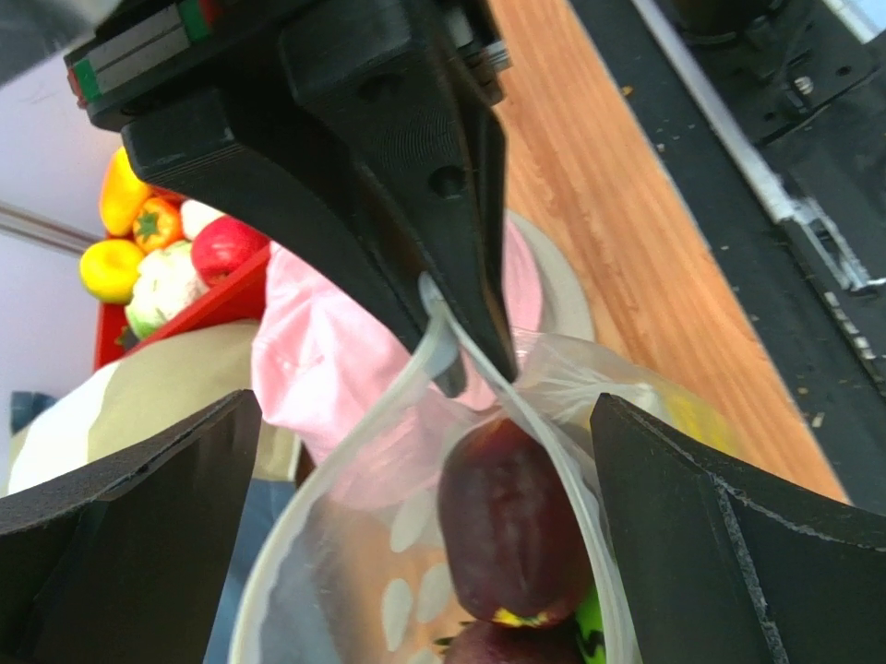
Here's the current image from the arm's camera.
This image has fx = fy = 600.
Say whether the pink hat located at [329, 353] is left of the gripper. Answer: Yes.
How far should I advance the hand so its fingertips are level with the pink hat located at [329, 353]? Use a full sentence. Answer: Ignoring sideways offset, the pink hat located at [329, 353] is ahead of the fingertips along the gripper's pointing direction by 0.131 m.
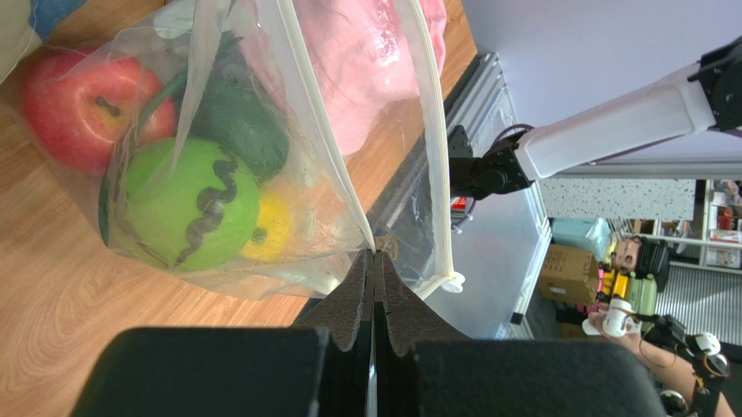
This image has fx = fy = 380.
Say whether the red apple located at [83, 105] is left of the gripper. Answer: Yes.
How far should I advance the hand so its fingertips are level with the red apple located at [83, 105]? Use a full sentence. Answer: Ignoring sideways offset, the red apple located at [83, 105] is ahead of the fingertips along the gripper's pointing direction by 0.092 m.
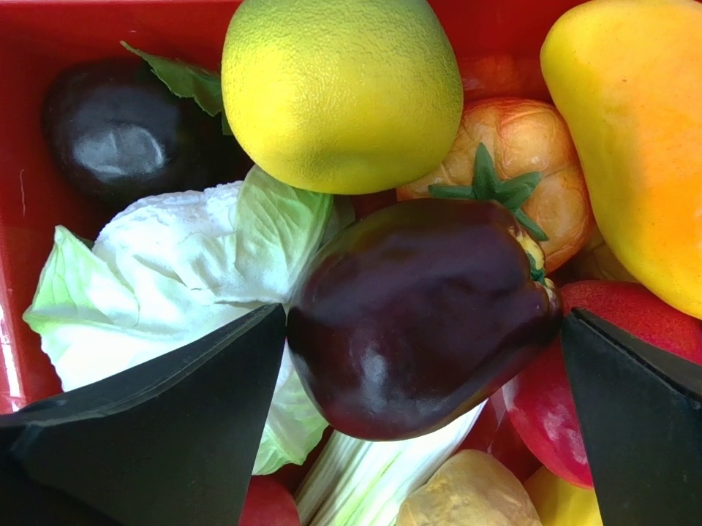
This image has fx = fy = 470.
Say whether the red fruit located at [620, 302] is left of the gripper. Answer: No.
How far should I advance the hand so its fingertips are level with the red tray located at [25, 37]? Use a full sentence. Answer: Ignoring sideways offset, the red tray located at [25, 37] is ahead of the fingertips along the gripper's pointing direction by 0.080 m.
